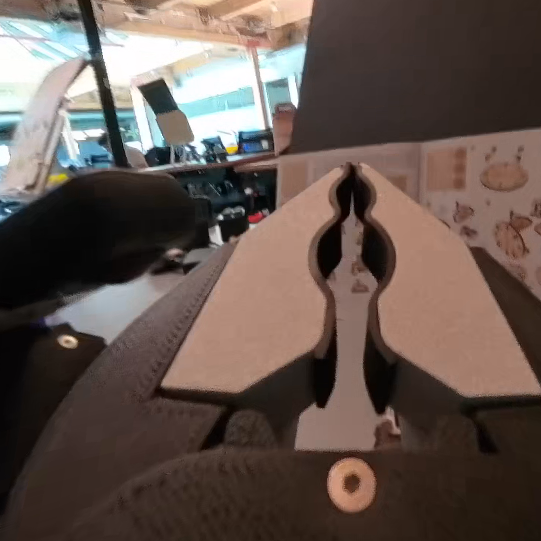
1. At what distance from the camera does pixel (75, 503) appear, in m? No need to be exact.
Maybe 0.06 metres.
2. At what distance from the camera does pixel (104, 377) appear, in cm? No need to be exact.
Approximately 8 centimetres.
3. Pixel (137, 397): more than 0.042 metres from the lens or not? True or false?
True.
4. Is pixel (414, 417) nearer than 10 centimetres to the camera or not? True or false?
True.
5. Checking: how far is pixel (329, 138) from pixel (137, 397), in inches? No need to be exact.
It's about 16 inches.
